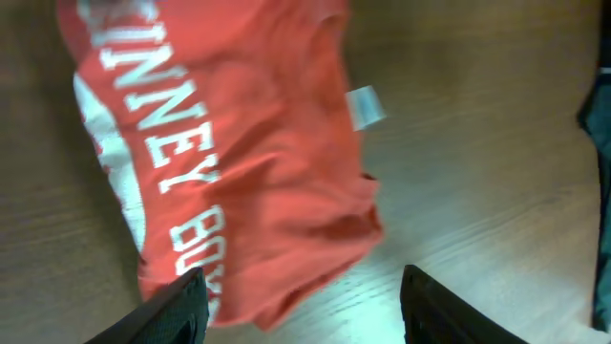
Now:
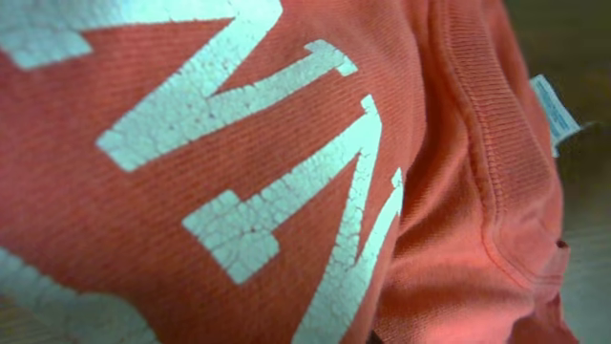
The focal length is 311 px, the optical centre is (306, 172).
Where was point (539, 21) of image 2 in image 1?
out of view
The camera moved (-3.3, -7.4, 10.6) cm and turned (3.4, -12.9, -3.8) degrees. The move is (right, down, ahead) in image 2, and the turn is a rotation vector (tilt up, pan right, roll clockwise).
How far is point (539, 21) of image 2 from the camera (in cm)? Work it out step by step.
In image 1: out of view, so can't triangulate
Estimated depth ≈ 17.7 cm
